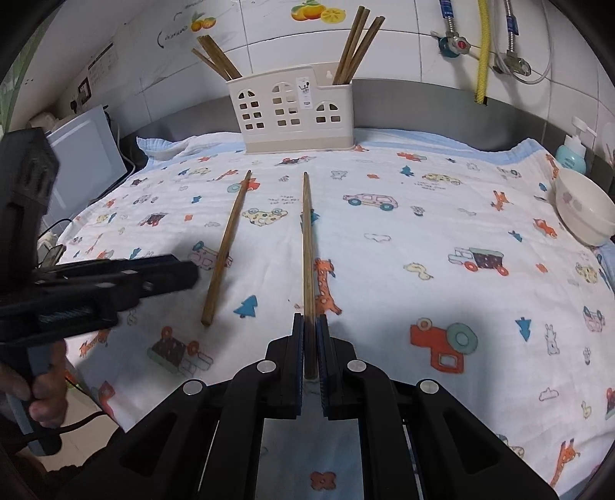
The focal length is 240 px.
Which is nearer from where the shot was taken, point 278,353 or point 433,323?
point 278,353

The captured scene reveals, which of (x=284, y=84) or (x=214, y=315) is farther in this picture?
(x=284, y=84)

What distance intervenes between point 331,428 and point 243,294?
4.25 inches

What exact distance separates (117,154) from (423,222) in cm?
73.9

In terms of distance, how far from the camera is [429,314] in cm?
13.4

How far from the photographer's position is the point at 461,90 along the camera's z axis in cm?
28.3

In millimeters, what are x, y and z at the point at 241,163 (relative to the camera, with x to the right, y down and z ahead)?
(-106, -160, 353)

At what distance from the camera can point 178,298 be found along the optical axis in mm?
169

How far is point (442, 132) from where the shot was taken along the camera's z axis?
351mm

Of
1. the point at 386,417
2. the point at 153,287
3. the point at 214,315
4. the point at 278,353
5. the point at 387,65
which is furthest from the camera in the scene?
the point at 387,65

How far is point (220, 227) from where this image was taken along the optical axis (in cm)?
23.0

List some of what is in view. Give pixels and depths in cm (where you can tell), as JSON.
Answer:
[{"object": "white bowl", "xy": [584, 211]}, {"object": "cream utensil holder", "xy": [294, 115], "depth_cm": 31.0}, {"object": "soap bottle", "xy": [573, 154]}, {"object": "white appliance", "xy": [85, 157]}]

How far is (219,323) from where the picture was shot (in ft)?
0.49

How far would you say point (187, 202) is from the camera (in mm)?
284

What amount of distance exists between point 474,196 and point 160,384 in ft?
1.14

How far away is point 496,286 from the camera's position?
136 mm

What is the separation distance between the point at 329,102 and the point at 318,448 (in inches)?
14.90

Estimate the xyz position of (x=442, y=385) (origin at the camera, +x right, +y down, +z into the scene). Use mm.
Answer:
(74, 68, 101)
